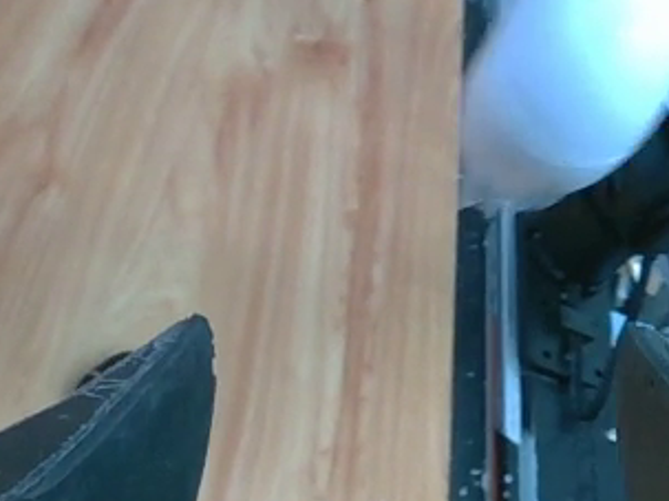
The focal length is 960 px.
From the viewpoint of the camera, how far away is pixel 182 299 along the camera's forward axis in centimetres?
51.1

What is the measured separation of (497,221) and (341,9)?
199 mm

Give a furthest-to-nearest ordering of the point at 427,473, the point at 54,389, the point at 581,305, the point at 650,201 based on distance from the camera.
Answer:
the point at 581,305, the point at 650,201, the point at 427,473, the point at 54,389

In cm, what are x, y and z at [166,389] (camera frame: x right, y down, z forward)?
(-2.0, 1.7, 12.1)

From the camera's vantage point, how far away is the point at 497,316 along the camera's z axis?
0.61 m

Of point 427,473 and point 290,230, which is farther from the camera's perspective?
point 290,230

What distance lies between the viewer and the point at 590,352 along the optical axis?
0.62 meters

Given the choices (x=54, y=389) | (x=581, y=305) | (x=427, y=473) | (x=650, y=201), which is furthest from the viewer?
(x=581, y=305)

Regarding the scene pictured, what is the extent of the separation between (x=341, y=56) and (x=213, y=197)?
0.584 ft

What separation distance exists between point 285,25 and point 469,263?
0.692 feet

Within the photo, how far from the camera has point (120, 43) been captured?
0.59 meters

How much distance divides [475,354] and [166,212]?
204 mm

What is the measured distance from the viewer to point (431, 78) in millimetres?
713

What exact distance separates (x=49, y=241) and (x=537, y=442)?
0.30 meters

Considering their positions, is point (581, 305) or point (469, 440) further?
point (581, 305)

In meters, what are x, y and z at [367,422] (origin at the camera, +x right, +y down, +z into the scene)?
(0.019, 0.093, 0.520)

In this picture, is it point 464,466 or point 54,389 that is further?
point 464,466

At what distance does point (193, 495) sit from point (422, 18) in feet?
2.15

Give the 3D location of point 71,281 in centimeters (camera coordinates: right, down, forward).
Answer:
(-12.9, 1.5, 48.9)

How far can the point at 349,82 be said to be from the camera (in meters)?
0.67

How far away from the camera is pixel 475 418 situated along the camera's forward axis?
55.9 centimetres

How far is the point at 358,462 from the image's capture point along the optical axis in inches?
19.87

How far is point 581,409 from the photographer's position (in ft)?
1.94
